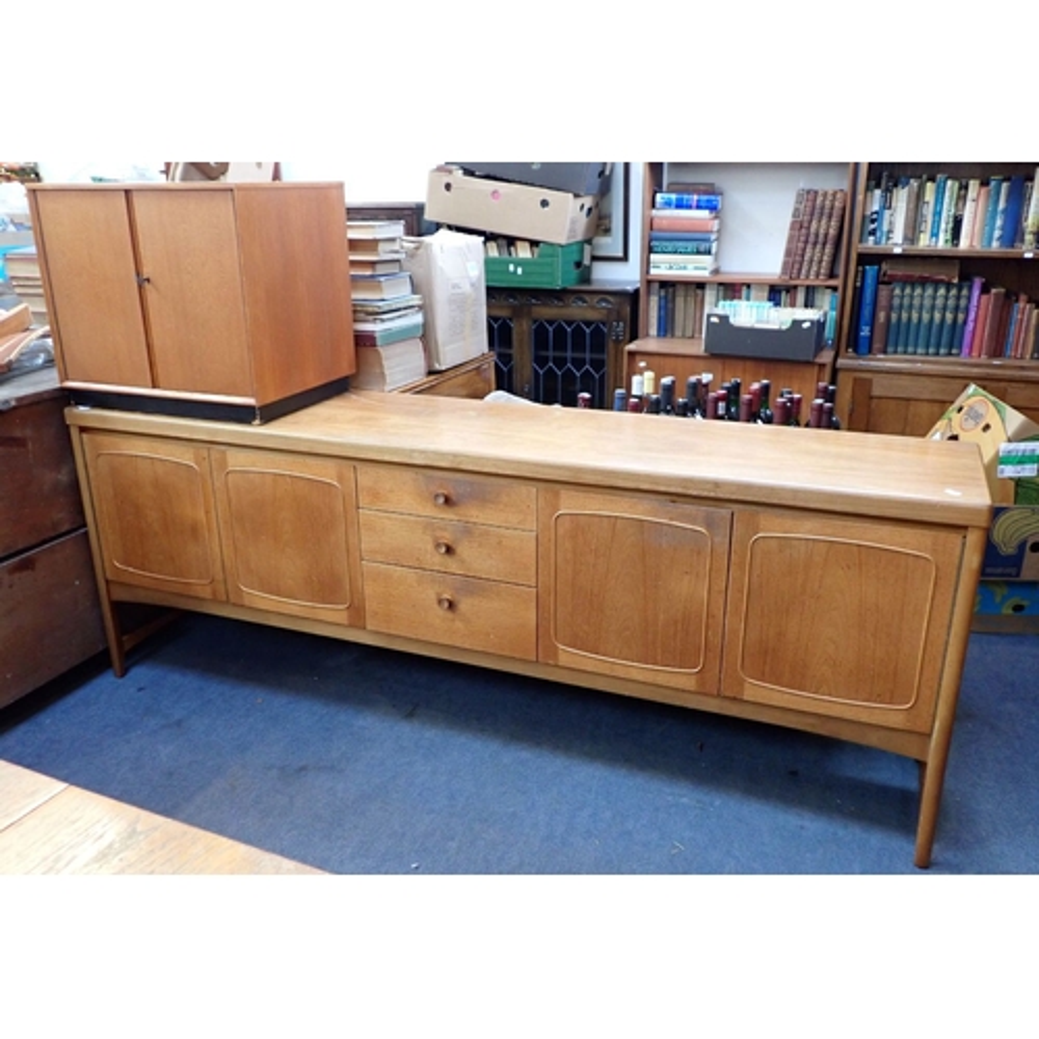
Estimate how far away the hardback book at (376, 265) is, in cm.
235.4
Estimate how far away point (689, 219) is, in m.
3.905
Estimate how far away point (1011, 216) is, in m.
3.444
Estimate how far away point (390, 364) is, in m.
2.414
